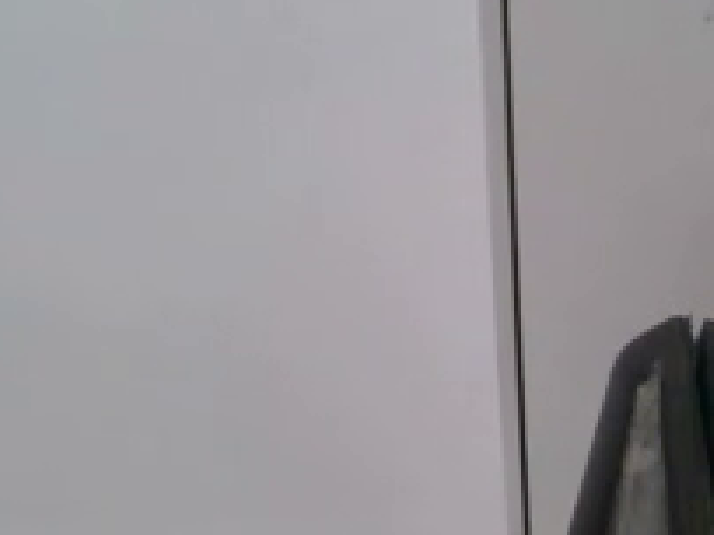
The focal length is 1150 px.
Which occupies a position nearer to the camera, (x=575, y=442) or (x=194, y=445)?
(x=575, y=442)

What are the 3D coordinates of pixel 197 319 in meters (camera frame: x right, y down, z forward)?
(-0.103, 0.037, 0.814)

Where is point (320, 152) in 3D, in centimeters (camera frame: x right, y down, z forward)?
(-1.9, -6.8, 73.2)

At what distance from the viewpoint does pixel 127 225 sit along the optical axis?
0.78m

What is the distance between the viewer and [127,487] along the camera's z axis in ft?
2.98

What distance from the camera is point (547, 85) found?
422mm

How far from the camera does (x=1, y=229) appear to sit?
0.80 metres

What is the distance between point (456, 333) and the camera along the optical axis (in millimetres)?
789

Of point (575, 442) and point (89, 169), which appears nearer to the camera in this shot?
point (575, 442)

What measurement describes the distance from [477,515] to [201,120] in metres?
0.36

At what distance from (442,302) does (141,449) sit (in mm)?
262

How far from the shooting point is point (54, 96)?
74.3 cm

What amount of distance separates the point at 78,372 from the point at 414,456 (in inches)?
9.37

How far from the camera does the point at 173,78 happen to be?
72.5cm

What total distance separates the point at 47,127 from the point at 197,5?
12.7cm

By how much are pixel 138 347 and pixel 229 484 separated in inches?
5.16

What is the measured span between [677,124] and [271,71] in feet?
1.10

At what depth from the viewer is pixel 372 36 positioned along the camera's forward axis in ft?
2.26

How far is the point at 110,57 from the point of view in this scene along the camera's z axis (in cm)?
72.5

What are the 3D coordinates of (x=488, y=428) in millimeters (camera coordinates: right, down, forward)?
(94, 115, 829)
